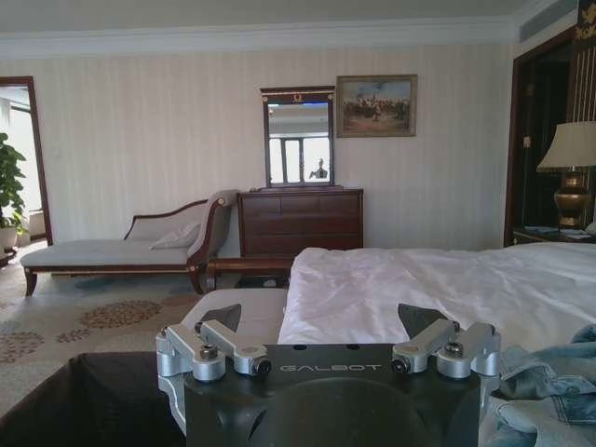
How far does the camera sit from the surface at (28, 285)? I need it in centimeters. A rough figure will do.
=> 329
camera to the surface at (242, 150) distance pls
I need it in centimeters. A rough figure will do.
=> 384
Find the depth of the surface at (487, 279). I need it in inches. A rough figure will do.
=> 55
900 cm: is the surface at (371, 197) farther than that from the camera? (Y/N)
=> N
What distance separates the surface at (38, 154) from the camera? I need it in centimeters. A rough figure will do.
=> 384
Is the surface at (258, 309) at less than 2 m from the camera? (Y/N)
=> Y
